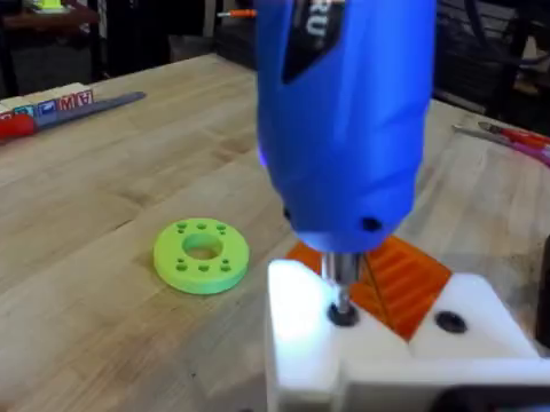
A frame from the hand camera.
In the comparison between the red-handled screwdriver at (x=25, y=119) and the spot at pixel (x=39, y=383), the closer to the camera is the spot at pixel (x=39, y=383).
The spot at pixel (x=201, y=325) lies at roughly 33 centimetres from the camera.
For the spot at pixel (x=9, y=338) versus the spot at pixel (x=253, y=174), the deeper object is the spot at pixel (x=253, y=174).
The picture puts the spot at pixel (x=101, y=93) at a depth of 66 centimetres.
The z-distance from the camera to the spot at pixel (x=17, y=254) is 36 centimetres.
The spot at pixel (x=485, y=201) appears at a camera distance of 59 centimetres.
